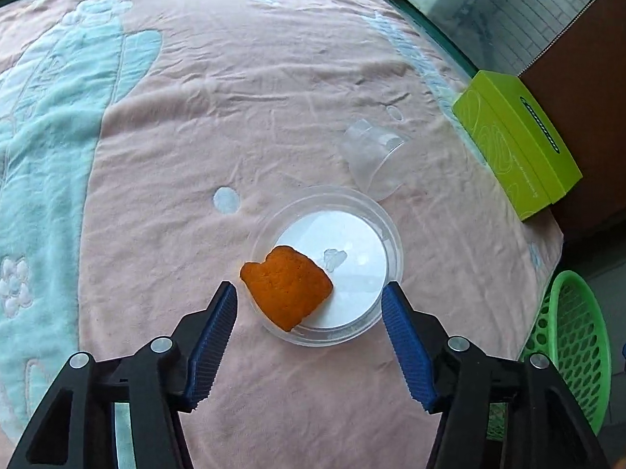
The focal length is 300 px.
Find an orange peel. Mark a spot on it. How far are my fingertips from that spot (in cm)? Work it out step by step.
Where the fingertips would meet: at (306, 290), depth ≈ 13.1 cm
Orange peel: at (287, 287), depth ≈ 15.1 cm
Ahead = object depth - fingertip depth = 15.1 - 13.1 = 2.0 cm
Right of the fingertips ≈ -1.0 cm
Down from the fingertips ≈ 0.4 cm
Distance = sqrt(ahead^2 + right^2 + down^2) = sqrt(2.0^2 + (-1.0)^2 + 0.4^2) = 2.3 cm
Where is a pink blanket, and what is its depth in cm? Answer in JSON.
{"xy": [212, 102], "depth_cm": 23.2}
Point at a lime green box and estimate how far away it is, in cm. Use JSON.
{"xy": [521, 145], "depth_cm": 31.4}
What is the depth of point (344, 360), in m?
0.18
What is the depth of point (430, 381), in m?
0.06
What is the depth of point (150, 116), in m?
0.21
